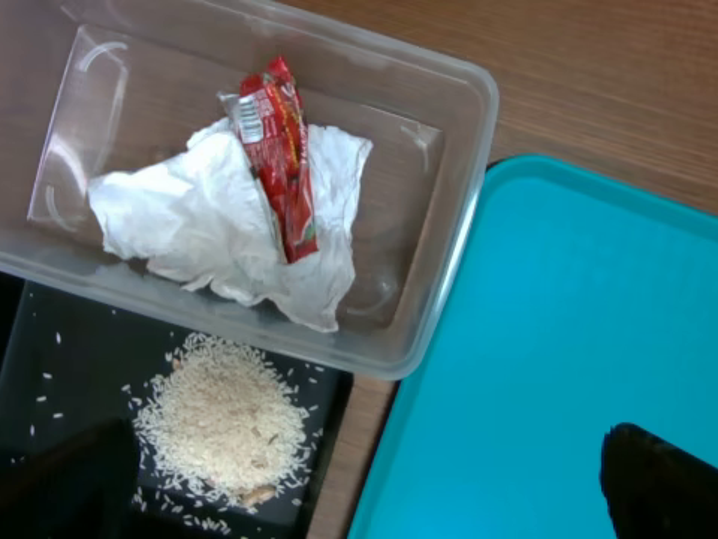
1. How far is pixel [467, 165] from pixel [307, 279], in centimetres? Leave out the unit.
14
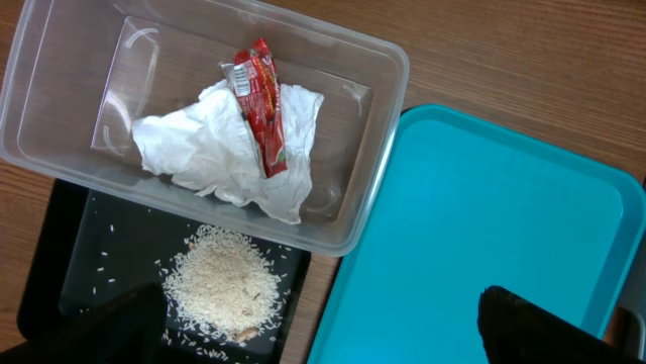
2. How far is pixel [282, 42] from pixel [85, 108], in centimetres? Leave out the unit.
22
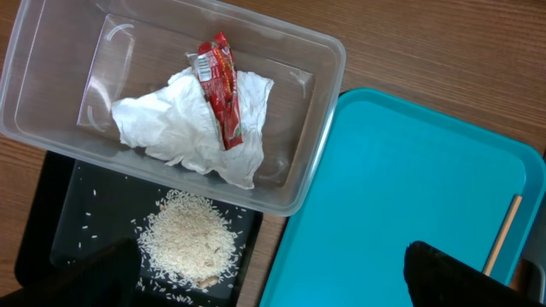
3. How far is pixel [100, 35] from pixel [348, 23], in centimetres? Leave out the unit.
33
